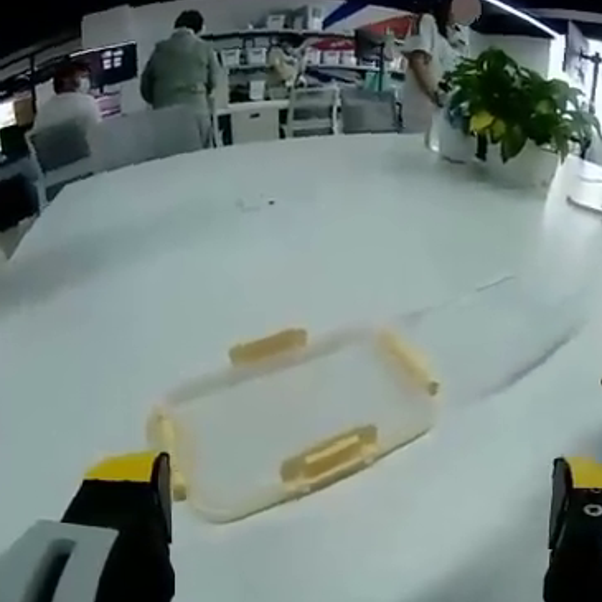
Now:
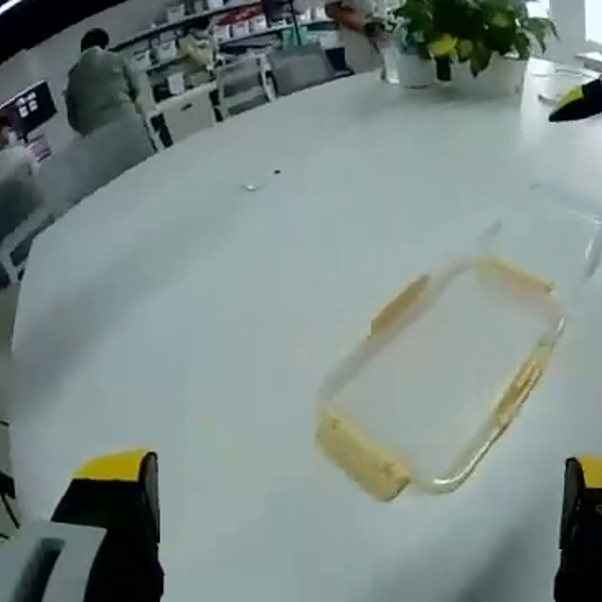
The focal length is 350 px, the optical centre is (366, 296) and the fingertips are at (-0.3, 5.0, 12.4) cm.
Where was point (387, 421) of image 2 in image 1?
[204, 440]
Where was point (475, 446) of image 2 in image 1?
[261, 497]
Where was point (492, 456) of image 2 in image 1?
[275, 512]
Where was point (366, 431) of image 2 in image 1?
[179, 437]
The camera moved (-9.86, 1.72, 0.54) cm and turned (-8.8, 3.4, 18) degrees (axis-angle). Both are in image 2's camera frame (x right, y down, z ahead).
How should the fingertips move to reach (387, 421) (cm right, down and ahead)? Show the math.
Match in image 1: (204, 440)
Lens distortion: too large to triangulate
Depth ≈ 20.3 cm
Right of the camera ≈ 1.3 cm
Down from the camera ≈ 7.6 cm
From the fingertips = (right, down, depth) − fingertips = (1.3, 7.6, 20.3) − (-0.3, 5.0, 12.4) = (1.6, 2.6, 7.9) cm
Between the fingers? no
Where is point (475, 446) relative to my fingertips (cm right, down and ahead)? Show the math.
Match in image 1: (261, 497)
Lens distortion: too large to triangulate
Depth ≈ 18.1 cm
Right of the camera ≈ 6.3 cm
Down from the camera ≈ 8.6 cm
From the fingertips = (right, down, depth) − fingertips = (6.3, 8.6, 18.1) − (-0.3, 5.0, 12.4) = (6.6, 3.6, 5.7) cm
Between the fingers? no
